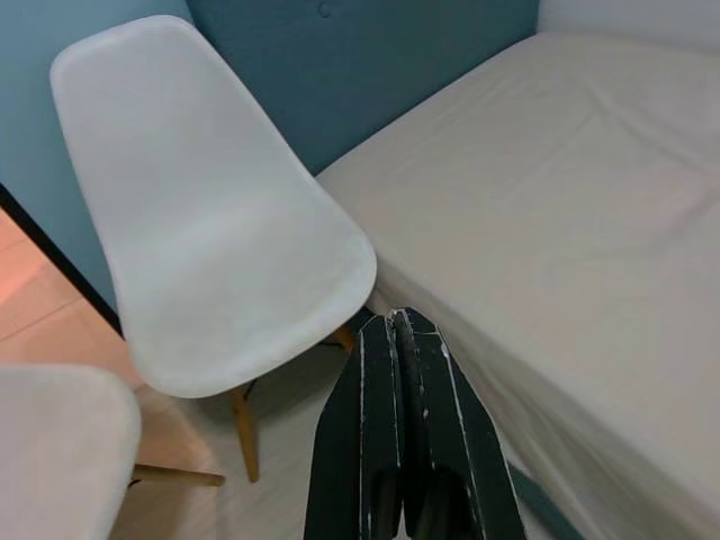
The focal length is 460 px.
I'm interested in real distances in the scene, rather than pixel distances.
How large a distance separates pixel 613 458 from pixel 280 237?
616 millimetres

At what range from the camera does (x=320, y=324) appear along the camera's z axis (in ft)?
2.419

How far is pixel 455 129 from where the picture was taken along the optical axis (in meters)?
0.942

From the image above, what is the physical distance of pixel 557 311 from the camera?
630 millimetres

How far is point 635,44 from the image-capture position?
1004 mm

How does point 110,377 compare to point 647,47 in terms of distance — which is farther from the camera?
point 647,47

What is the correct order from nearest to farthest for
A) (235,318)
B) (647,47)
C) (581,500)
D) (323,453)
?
(323,453) → (581,500) → (235,318) → (647,47)

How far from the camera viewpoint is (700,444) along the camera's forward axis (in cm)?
48.6

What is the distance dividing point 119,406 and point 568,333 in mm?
673

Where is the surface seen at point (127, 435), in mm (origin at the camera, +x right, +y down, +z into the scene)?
(-357, 253, 693)

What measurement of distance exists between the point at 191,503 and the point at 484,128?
3.349ft

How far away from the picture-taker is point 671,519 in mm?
492

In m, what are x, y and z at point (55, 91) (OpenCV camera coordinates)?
(-0.480, -0.277, 0.713)

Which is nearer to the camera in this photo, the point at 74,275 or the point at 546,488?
the point at 546,488

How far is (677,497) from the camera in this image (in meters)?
0.479

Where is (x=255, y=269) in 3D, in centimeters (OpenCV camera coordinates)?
(-19.2, 0.1, 82.3)

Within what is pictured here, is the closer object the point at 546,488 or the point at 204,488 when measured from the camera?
the point at 546,488

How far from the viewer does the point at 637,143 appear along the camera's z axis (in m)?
0.818

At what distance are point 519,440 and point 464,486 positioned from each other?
686 mm

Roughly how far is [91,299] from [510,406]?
2.640 feet

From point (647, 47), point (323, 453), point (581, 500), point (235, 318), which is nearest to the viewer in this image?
point (323, 453)

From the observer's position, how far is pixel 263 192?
2.922 feet

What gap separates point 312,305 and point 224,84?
42.3 centimetres
